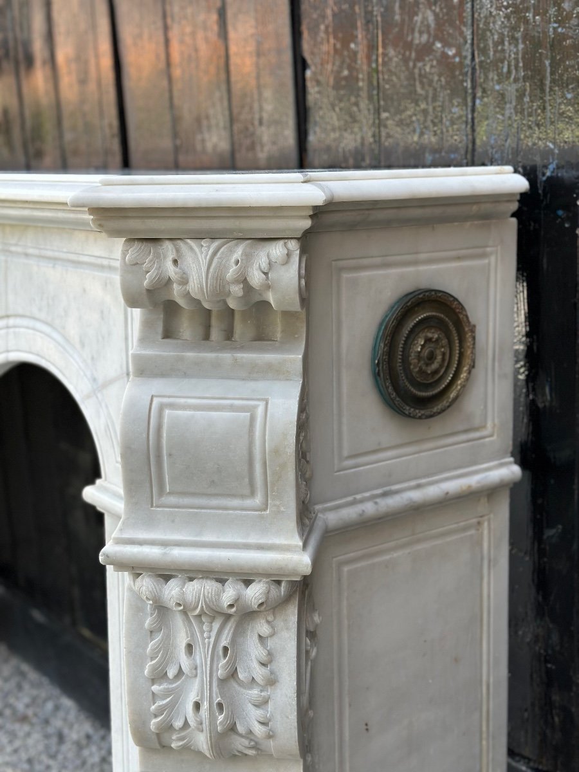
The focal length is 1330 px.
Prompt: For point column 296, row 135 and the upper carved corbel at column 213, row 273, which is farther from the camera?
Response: point column 296, row 135

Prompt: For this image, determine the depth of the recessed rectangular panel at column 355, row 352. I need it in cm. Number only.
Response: 119

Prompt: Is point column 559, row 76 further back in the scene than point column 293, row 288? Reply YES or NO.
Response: YES

